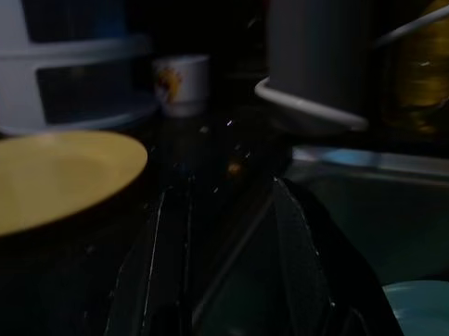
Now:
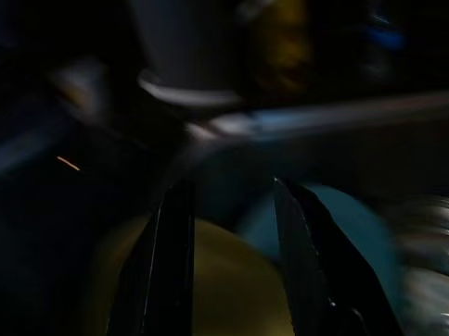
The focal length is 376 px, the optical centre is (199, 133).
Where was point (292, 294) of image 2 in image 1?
on the gripper
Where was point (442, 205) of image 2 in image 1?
out of view
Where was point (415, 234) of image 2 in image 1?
out of view
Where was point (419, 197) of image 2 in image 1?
out of view
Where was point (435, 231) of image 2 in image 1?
out of view
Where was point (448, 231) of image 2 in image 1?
out of view
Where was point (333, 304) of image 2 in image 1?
on the gripper
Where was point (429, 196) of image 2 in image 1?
out of view
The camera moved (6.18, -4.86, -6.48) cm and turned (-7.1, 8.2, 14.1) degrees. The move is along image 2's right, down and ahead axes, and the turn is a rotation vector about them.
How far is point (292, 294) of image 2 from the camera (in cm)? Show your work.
Same point in image 1: it moves with the camera, so can't triangulate
Estimated depth ≈ 8.4 cm
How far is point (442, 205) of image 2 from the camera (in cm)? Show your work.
Same point in image 1: out of view, so can't triangulate
Estimated depth ≈ 47.2 cm
